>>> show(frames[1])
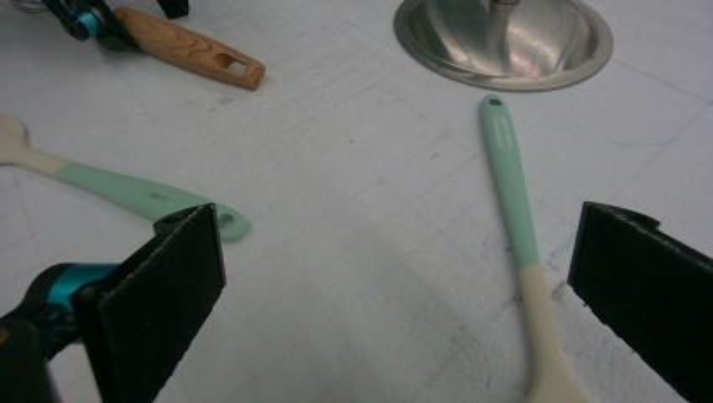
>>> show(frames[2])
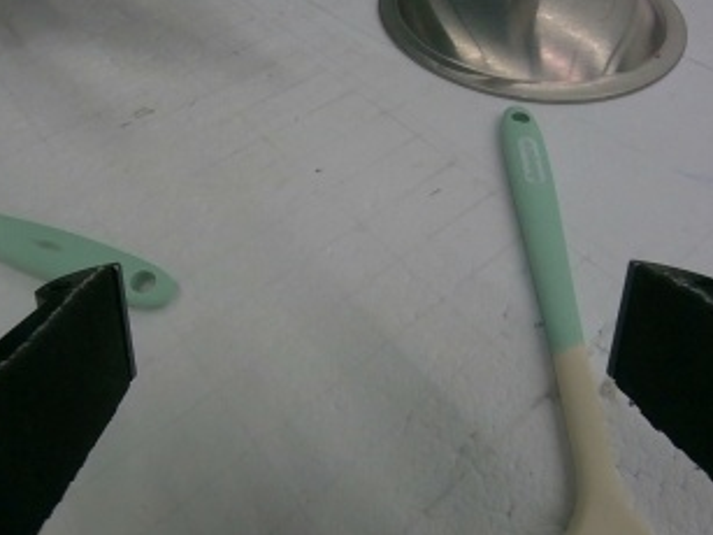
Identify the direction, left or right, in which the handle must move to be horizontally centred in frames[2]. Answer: Left.
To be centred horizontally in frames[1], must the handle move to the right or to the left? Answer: Right.
